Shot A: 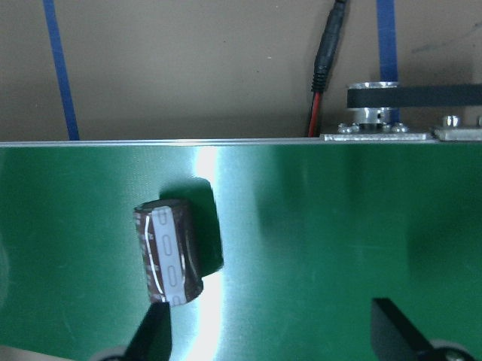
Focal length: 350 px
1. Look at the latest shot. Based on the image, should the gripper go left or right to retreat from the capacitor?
right
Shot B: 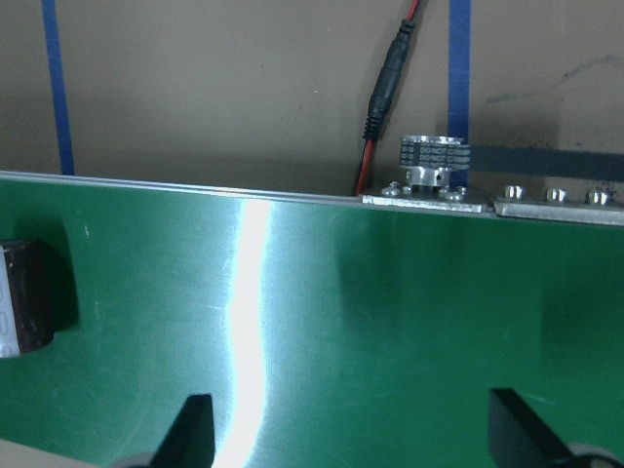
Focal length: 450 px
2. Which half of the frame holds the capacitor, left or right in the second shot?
left
